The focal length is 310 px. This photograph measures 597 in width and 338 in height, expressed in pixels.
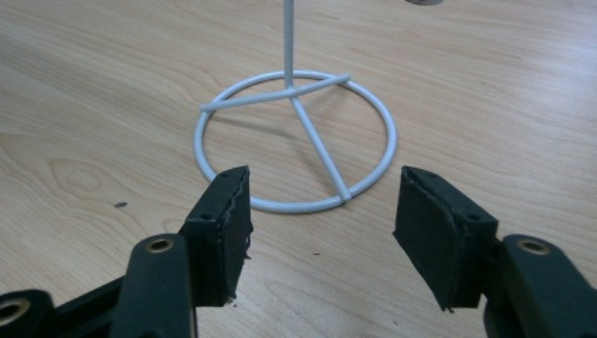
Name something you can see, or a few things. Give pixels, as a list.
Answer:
- white wire rack (316, 142)

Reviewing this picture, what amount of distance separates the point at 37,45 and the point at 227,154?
25.2 cm

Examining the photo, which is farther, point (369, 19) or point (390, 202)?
point (369, 19)

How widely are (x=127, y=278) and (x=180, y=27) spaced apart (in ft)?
1.048

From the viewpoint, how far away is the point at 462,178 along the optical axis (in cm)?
18.1

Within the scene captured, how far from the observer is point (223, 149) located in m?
0.199

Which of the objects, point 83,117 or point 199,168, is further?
point 83,117

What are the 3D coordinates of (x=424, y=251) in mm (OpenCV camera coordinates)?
(36, 23, 86)

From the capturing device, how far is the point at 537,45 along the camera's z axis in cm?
28.1

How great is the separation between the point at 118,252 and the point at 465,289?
154 mm

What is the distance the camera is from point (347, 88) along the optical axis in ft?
0.790

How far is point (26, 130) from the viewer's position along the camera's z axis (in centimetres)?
21.5

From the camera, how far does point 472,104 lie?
22.5cm

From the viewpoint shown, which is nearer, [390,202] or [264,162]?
[390,202]

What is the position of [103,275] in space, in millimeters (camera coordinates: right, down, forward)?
(-93, 51, 146)

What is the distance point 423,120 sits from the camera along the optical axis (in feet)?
0.705

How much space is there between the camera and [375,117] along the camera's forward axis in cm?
21.7

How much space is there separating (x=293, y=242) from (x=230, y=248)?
8.3 cm
